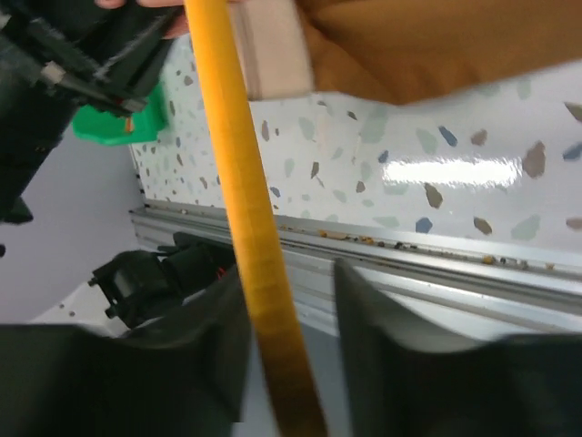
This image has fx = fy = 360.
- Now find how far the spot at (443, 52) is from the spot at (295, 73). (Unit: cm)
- ~9.4 cm
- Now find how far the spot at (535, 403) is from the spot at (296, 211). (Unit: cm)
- ~34.0 cm
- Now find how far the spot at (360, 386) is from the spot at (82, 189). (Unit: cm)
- ~70.8 cm
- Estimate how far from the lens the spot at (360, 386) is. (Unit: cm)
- Approximately 8.8 cm.
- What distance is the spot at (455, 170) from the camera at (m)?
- Approximately 0.240 m.
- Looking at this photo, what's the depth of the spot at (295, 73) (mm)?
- Its depth is about 182 mm.
